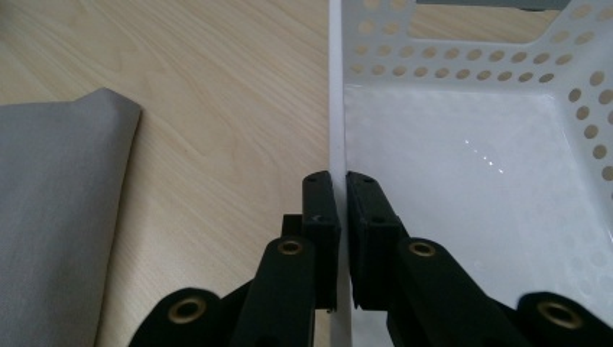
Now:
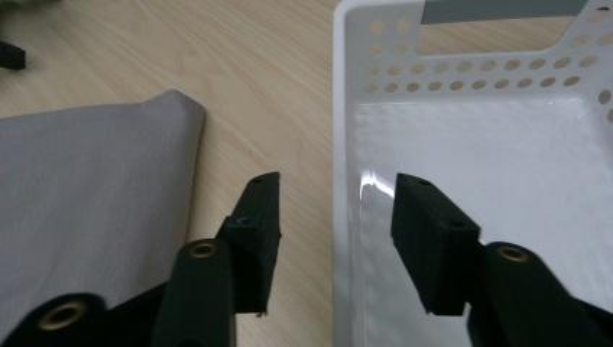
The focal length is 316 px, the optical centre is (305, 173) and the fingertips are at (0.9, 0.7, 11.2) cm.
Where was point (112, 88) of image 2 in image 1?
[45, 86]
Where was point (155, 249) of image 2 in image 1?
[73, 251]
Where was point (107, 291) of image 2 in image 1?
[15, 295]
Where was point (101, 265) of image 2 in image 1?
[10, 269]
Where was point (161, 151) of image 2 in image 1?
[85, 151]
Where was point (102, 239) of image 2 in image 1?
[13, 243]
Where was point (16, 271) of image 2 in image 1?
out of view
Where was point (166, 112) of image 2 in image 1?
[95, 111]
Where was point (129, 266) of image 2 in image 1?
[41, 269]
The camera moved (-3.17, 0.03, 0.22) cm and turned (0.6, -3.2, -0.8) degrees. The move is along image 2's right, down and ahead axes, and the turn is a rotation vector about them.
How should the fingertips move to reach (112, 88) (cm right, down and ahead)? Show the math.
Same point in image 1: (45, 86)
Lens distortion: small
Corrected for the turn = (45, 86) rotated by (-0.6, 3.2, 0.8) degrees = (75, 90)
Parallax in x = 75 - 112 = -37 px
Pixels from centre = 75 - 305 = -230 px
Depth = (focal length * move right - pixels from centre * move ahead) / parallax = (316 * (-3.17) - (-230) * 0.22) / (-37) = (-1001.72 - (-50.6)) / (-37) = -951.12 / (-37) = 25.7 cm
Right of the camera: about -16.0 cm
Down from the camera: about -6.9 cm
From the fingertips = (right, down, depth) - fingertips = (-16.0, -6.9, 25.7) - (0.9, 0.7, 11.2) = (-16.9, -7.6, 14.5) cm
Is that point where the fingertips would close? no
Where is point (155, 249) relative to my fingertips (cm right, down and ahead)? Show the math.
Same point in image 1: (73, 251)
Lens distortion: small
Corrected for the turn = (73, 251) rotated by (-0.6, 3.2, 0.8) degrees = (98, 248)
Parallax in x = 98 - 155 = -57 px
Pixels from centre = 98 - 305 = -207 px
Depth = (focal length * move right - pixels from centre * move ahead) / parallax = (316 * (-3.17) - (-207) * 0.22) / (-57) = (-1001.72 - (-45.54)) / (-57) = -956.18 / (-57) = 16.8 cm
Right of the camera = (x - centre x) * depth / focal length = (155 - 305) * 16.8 / 316 = -8.0 cm
Down from the camera = (y - centre y) * depth / focal length = (249 - 173) * 16.8 / 316 = 4.0 cm
From the fingertips = (right, down, depth) - fingertips = (-8.0, 4.0, 16.8) - (0.9, 0.7, 11.2) = (-8.9, 3.3, 5.6) cm
Is that point where the fingertips would close? no
